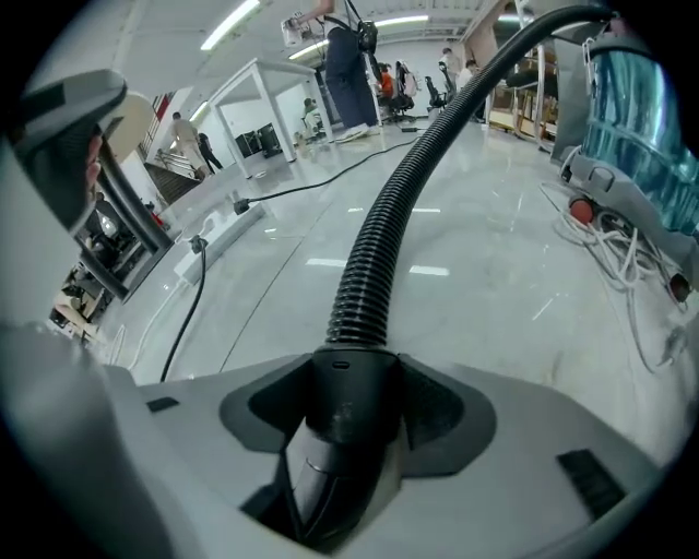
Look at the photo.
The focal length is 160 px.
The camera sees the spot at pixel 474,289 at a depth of 125 mm.
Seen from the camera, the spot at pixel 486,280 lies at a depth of 128 mm.
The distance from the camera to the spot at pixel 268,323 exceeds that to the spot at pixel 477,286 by 25 mm.
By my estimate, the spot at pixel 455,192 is 241 mm from the camera.
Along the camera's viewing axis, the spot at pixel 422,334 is 114 mm out.
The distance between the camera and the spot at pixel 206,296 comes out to 208 mm.
